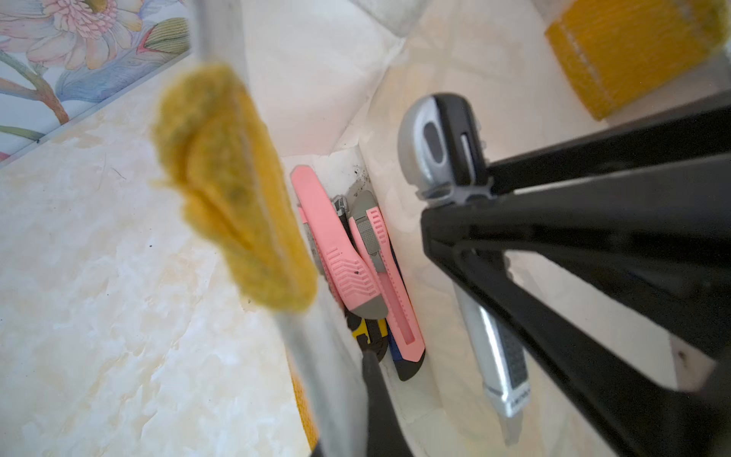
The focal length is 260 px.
[INFO] line length pixel (128, 157) to pixel (127, 408) (centimetres): 23.8
[INFO] pixel (152, 82) depth (centimetres): 29.1
[INFO] 3D distance between pixel (136, 157) and pixel (159, 265) (centimetres): 11.5
[INFO] estimated depth of pixel (136, 157) (centimetres): 28.0
[INFO] pixel (336, 414) z-depth (centimetres): 6.4
[INFO] pixel (127, 278) camera distance (centimetres): 26.2
